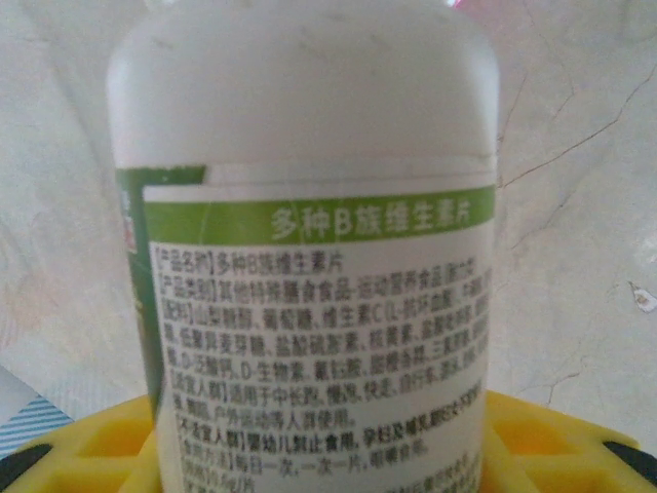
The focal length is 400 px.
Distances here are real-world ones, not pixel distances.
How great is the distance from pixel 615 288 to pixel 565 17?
0.077 meters

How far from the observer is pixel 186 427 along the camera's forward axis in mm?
50

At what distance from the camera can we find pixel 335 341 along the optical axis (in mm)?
45

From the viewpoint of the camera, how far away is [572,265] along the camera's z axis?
12.0 centimetres

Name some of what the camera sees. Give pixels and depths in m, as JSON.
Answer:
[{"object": "white bottle", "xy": [318, 204], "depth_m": 0.043}]

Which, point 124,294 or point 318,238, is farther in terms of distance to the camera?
point 124,294

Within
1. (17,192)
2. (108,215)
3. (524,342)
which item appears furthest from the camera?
(17,192)

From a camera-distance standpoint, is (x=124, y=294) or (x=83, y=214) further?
(x=124, y=294)

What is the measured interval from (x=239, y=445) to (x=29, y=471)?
0.109 feet

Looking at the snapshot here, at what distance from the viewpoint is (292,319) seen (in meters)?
0.044

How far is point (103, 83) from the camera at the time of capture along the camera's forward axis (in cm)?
16.4

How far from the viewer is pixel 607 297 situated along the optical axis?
121 millimetres

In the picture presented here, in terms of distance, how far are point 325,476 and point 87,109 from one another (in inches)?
7.41

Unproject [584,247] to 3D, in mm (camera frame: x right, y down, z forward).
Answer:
(76, 0, 116)

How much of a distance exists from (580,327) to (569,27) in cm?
9.0

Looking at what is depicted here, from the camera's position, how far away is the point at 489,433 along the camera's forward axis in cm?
6.5

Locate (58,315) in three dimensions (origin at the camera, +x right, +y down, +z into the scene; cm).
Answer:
(-21.4, 5.5, 32.2)

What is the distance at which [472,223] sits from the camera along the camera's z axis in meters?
0.050
